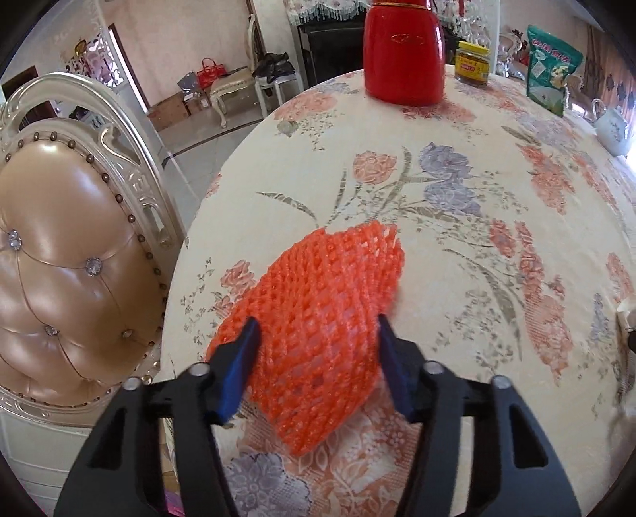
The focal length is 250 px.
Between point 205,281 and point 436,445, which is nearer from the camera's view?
point 436,445

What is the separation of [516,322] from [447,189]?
0.133 meters

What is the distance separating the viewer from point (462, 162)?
0.716ft

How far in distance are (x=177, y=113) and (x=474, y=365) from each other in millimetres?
3860

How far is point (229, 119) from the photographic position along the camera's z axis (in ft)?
7.185

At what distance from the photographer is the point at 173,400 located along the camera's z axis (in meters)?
0.057

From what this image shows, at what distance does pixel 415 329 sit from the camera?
13.9cm

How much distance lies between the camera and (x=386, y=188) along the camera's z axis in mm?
207

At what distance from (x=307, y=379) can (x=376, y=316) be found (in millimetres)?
42

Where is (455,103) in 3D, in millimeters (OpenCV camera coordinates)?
(240, -273, 307)

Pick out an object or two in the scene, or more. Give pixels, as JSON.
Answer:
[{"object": "orange foam fruit net", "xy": [322, 318]}, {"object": "tufted tan leather chair", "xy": [68, 259]}]

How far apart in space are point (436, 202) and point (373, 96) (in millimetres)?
258

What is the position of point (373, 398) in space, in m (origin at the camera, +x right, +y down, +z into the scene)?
(0.032, 0.077, 0.121)

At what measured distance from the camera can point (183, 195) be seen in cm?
165.3

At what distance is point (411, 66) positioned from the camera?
249 millimetres

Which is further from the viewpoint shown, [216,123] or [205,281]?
[216,123]

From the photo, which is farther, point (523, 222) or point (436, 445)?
point (523, 222)

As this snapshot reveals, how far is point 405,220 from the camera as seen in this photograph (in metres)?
0.185
